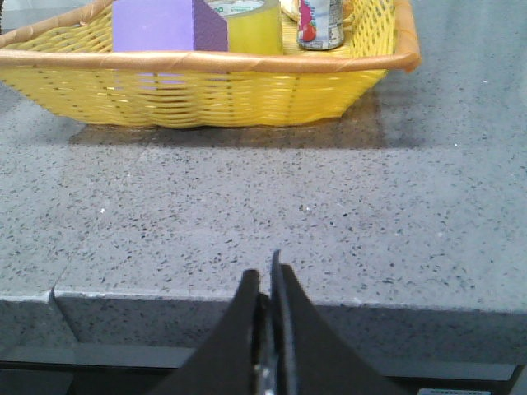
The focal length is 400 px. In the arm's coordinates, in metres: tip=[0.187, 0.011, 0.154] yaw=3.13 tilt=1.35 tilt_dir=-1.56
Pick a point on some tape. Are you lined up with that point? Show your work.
Tape: at (254, 25)
Going straight down, the gripper lands at: (282, 390)
Offset right in the image ≈ -0.009 m
Offset up in the image ≈ 0.283 m
Image right, in the arm's axes = (cos(yaw), sin(yaw)) = (cos(3.13), sin(3.13)) = (-1.000, 0.012)
Image up, in the arm's axes = (-sin(yaw), cos(yaw)) = (-0.012, -1.000)
Move = offset right × image right + offset up × image up = -0.009 × (-1.000, 0.012) + 0.283 × (-0.012, -1.000) = (0.006, -0.283) m
Target = tip + move = (0.187, 0.011) + (0.006, -0.283) = (0.193, -0.272) m
Distance to move = √(0.006² + (-0.283)²) = 0.283 m
Lined up (within 0.02 m)? 0.283 ≥ 0.02, so no
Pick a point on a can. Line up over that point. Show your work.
Can: at (321, 23)
Going straight down, the gripper lands at: (282, 390)
Offset right in the image ≈ 0.054 m
Offset up in the image ≈ 0.337 m
Image right, in the arm's axes = (cos(yaw), sin(yaw)) = (cos(3.13), sin(3.13)) = (-1.000, 0.012)
Image up, in the arm's axes = (-sin(yaw), cos(yaw)) = (-0.012, -1.000)
Move = offset right × image right + offset up × image up = 0.054 × (-1.000, 0.012) + 0.337 × (-0.012, -1.000) = (-0.058, -0.336) m
Target = tip + move = (0.187, 0.011) + (-0.058, -0.336) = (0.129, -0.325) m
Distance to move = √((-0.058)² + (-0.336)²) = 0.341 m
Lined up to begin with (within 0.02 m)? 0.341 ≥ 0.02, so no
